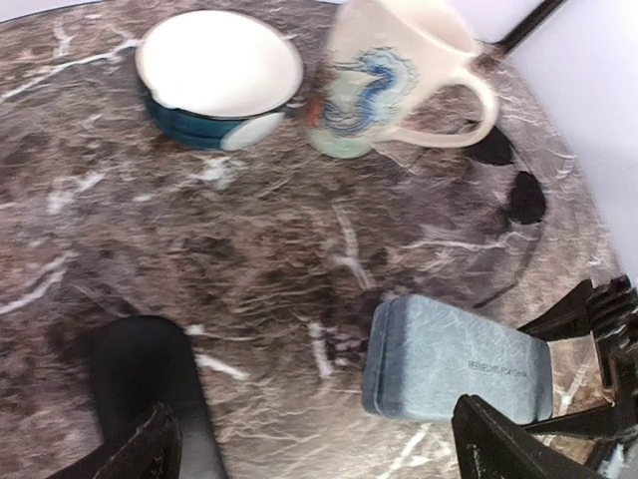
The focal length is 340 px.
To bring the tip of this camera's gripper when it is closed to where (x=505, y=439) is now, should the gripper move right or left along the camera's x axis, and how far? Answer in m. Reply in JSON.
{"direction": "right", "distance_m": 0.044}

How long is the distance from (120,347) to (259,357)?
87mm

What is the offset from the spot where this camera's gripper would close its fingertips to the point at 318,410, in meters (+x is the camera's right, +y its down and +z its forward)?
(0.003, 0.056, 0.112)

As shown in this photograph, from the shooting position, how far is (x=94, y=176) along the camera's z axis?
20.0 cm

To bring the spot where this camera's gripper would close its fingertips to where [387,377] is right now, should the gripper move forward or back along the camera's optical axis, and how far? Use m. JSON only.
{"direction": "forward", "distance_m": 0.059}

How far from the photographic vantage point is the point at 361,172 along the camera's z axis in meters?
0.289

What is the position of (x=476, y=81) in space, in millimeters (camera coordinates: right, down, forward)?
(108, -105, 190)

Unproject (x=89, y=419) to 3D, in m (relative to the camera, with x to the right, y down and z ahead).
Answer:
(-0.128, 0.103, 0.150)

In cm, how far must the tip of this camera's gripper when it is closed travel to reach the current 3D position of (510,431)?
5.5

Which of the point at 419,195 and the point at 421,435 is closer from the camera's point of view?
the point at 421,435

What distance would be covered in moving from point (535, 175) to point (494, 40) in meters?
0.446

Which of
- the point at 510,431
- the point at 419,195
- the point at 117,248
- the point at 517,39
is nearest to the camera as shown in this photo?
the point at 510,431

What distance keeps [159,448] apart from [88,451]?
0.125m

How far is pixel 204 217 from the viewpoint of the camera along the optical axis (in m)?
0.222

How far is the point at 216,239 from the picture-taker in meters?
0.220

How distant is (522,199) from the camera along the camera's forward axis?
333 millimetres

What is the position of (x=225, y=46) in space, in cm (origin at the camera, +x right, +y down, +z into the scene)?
(-5.9, -13.4, 20.6)

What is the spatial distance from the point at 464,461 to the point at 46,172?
278mm

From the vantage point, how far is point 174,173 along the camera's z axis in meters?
0.224

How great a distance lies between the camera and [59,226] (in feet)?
0.591

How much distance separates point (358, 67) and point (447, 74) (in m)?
0.057

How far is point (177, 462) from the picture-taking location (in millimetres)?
86

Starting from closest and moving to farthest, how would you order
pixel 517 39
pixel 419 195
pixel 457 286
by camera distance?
1. pixel 457 286
2. pixel 419 195
3. pixel 517 39

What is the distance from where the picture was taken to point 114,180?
205 millimetres

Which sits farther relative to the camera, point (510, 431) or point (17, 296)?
point (17, 296)

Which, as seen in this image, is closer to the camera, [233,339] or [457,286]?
[233,339]

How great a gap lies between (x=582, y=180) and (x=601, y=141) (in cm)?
13.6
